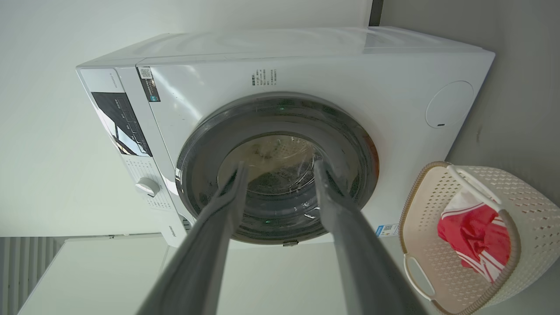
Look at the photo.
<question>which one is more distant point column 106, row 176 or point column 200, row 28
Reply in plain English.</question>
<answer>Point column 106, row 176 is the farther one.</answer>
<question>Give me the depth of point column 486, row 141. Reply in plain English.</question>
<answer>480mm, roughly.</answer>
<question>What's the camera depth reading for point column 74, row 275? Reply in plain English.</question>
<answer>Estimated at 1344mm.</answer>
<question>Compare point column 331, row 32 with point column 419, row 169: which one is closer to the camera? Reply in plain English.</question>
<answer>It's point column 419, row 169.</answer>
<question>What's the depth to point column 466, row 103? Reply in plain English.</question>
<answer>It's 472mm away.</answer>
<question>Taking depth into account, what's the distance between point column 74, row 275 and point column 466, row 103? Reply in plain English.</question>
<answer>I get 2148mm.</answer>
